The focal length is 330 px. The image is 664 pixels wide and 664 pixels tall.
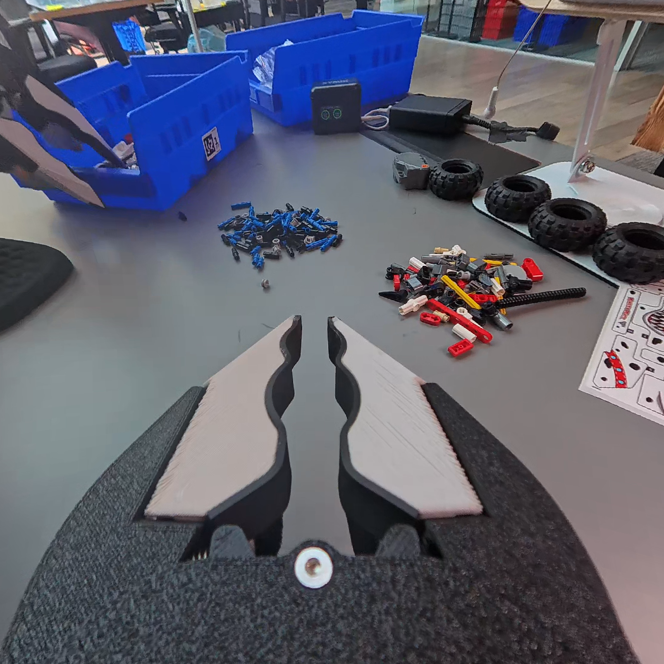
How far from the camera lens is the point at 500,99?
9.131 ft

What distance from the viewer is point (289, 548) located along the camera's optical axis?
159mm

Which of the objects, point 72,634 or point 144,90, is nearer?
point 72,634

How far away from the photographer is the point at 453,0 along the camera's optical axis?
4.381m

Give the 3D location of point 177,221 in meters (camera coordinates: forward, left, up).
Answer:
(0.391, 0.182, 0.127)

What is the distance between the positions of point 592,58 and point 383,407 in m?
4.791

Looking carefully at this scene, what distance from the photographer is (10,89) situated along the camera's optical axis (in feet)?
1.026

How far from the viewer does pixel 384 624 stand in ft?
0.142

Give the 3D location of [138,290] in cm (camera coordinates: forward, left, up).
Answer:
(30.8, 18.3, 3.7)

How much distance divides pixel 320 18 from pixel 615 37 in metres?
0.603

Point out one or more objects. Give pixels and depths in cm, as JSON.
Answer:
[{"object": "bin", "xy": [178, 149], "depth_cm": 40.8}, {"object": "black box", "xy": [335, 105], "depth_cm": 52.3}, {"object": "sticker sheet", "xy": [659, 352], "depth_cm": 23.0}]

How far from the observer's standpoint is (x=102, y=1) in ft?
6.770

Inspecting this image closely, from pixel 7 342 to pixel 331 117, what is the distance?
1.659ft

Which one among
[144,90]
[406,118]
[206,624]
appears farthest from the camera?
[144,90]

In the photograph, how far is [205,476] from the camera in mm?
67

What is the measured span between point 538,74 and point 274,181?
12.756ft

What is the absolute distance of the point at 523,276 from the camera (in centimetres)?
27.7
